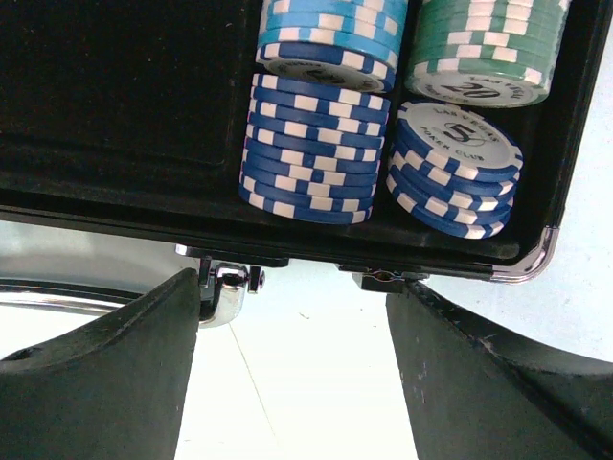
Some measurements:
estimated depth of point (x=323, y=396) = 165 mm
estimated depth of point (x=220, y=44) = 123 mm
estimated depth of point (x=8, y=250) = 143 mm
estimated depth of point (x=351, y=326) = 161 mm
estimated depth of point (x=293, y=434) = 167 mm
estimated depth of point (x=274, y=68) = 116 mm
